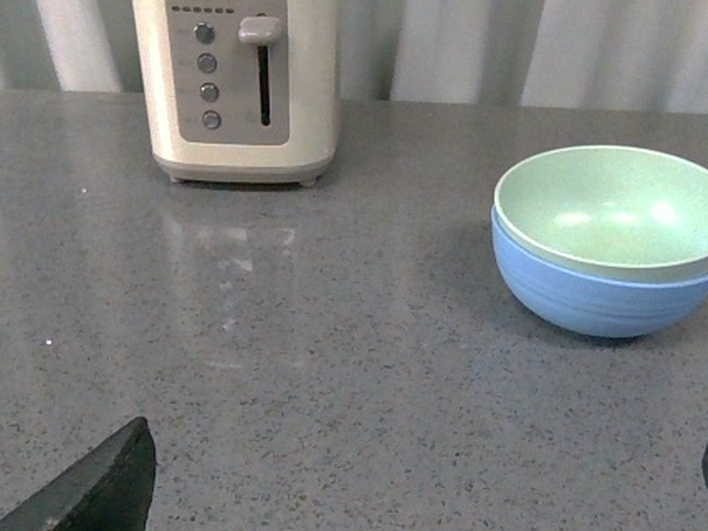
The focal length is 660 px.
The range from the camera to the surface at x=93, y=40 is 760mm.
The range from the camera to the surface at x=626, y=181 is 432mm.
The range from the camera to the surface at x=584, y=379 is 348mm.
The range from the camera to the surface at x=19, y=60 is 796mm.
